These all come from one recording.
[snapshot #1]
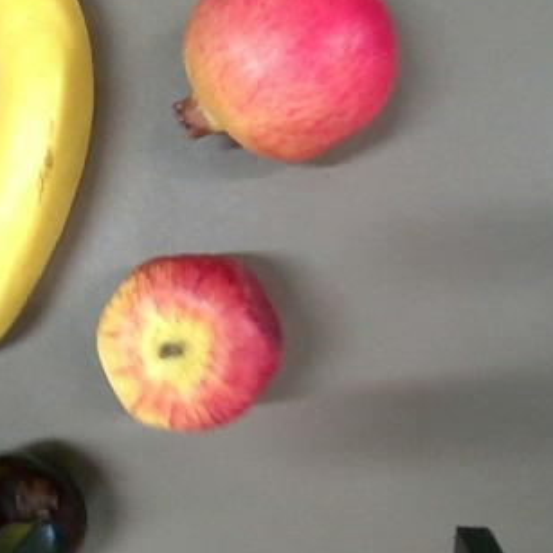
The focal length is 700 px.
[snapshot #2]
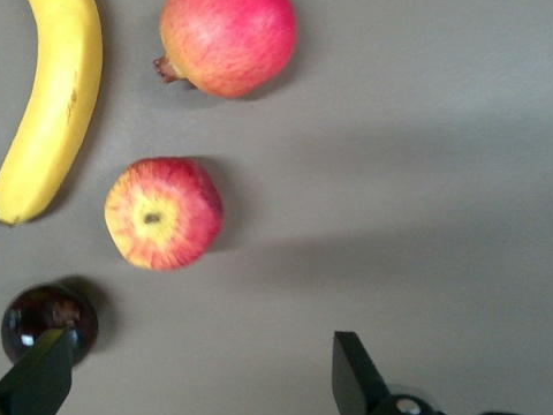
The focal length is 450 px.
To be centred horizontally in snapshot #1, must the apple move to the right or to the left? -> right
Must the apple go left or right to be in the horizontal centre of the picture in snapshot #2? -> right
